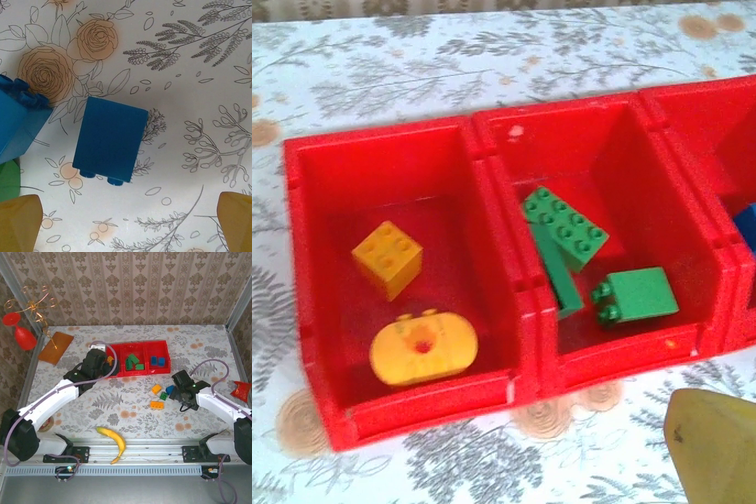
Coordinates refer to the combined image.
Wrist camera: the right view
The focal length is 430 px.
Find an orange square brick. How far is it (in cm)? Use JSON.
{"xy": [386, 258], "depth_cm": 26.9}
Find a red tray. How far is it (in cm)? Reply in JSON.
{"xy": [417, 417], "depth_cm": 23.9}
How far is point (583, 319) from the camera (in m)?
0.30
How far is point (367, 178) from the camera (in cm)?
29.7
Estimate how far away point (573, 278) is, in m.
0.32
